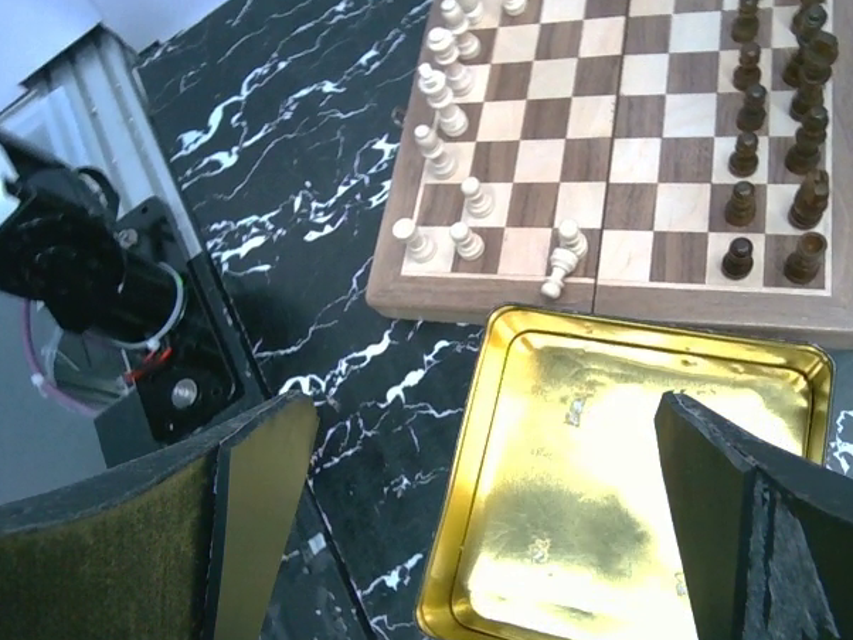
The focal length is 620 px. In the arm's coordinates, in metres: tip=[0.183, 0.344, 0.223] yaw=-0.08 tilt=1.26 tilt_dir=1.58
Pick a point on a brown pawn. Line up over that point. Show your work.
Brown pawn: pixel (740, 255)
Spot straight below the gripper: (597, 497)
Error right in the image ≈ 0.085 m
Error up in the image ≈ 0.108 m
Image right, in the arm's axes = (cos(yaw), sin(yaw)) = (cos(-0.08), sin(-0.08)) = (0.997, -0.080)
Image up, in the arm's axes = (-sin(yaw), cos(yaw)) = (0.080, 0.997)
Move = error right × image right + error up × image up = 0.085 × (0.997, -0.080) + 0.108 × (0.080, 0.997) = (0.093, 0.101) m
Goal = tip + move = (0.183, 0.344) + (0.093, 0.101) = (0.276, 0.445) m
Length of the move = √(0.093² + 0.101²) = 0.137 m
Lined up before moving (within 0.02 m)? 0.137 ≥ 0.02, so no
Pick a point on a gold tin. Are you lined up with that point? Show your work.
Gold tin: pixel (551, 589)
Spot straight below the gripper: (597, 497)
Error right in the image ≈ -0.027 m
Error up in the image ≈ -0.046 m
Image right, in the arm's axes = (cos(yaw), sin(yaw)) = (cos(-0.08), sin(-0.08)) = (0.997, -0.080)
Image up, in the arm's axes = (-sin(yaw), cos(yaw)) = (0.080, 0.997)
Move = error right × image right + error up × image up = -0.027 × (0.997, -0.080) + (-0.046) × (0.080, 0.997) = (-0.031, -0.044) m
Goal = tip + move = (0.183, 0.344) + (-0.031, -0.044) = (0.152, 0.300) m
Length of the move = √((-0.031)² + (-0.044)²) = 0.054 m
Lined up (within 0.02 m)? 0.054 ≥ 0.02, so no
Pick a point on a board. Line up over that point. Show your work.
Board: pixel (602, 101)
Spot straight below the gripper: (597, 497)
Error right in the image ≈ 0.021 m
Error up in the image ≈ 0.234 m
Image right, in the arm's axes = (cos(yaw), sin(yaw)) = (cos(-0.08), sin(-0.08)) = (0.997, -0.080)
Image up, in the arm's axes = (-sin(yaw), cos(yaw)) = (0.080, 0.997)
Move = error right × image right + error up × image up = 0.021 × (0.997, -0.080) + 0.234 × (0.080, 0.997) = (0.040, 0.232) m
Goal = tip + move = (0.183, 0.344) + (0.040, 0.232) = (0.223, 0.576) m
Length of the move = √(0.040² + 0.232²) = 0.235 m
Lined up before moving (within 0.02 m)? 0.235 ≥ 0.02, so no
